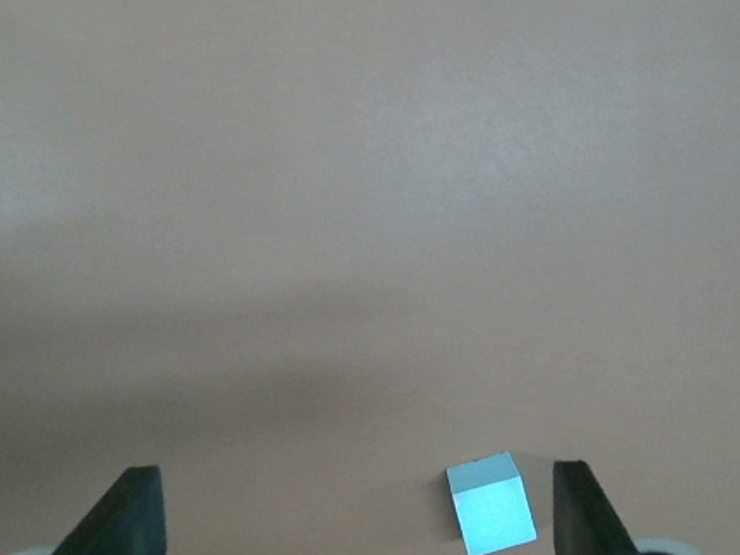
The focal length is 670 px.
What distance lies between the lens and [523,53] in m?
0.589

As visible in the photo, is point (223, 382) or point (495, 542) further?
point (223, 382)

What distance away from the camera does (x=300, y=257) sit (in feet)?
2.025

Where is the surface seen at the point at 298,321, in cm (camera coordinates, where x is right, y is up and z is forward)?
(-6.5, -4.0, 62.4)

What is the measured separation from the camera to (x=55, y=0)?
0.599 metres

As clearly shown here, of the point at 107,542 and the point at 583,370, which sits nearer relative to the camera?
the point at 107,542

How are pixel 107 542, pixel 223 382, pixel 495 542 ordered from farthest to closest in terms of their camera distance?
pixel 223 382 → pixel 495 542 → pixel 107 542

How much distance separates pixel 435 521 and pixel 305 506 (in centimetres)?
12.4

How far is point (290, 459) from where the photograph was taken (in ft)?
2.096

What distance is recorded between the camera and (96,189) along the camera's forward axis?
617 mm

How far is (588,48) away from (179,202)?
403 millimetres

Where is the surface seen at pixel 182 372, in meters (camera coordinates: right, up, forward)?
(-0.173, -0.088, 0.633)

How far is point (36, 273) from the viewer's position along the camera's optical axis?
628mm

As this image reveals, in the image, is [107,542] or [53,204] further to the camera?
[53,204]

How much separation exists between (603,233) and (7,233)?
0.551 meters

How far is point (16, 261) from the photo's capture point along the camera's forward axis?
2.057 ft

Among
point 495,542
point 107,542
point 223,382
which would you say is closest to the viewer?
point 107,542

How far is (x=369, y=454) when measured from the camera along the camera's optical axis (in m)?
0.636

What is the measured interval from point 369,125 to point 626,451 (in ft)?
1.279

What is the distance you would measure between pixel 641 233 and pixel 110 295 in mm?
496

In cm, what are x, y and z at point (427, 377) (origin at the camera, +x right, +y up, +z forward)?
(5.4, -9.3, 62.5)

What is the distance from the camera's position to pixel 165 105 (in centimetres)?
60.7

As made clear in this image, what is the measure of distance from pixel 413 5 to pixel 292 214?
0.221 meters
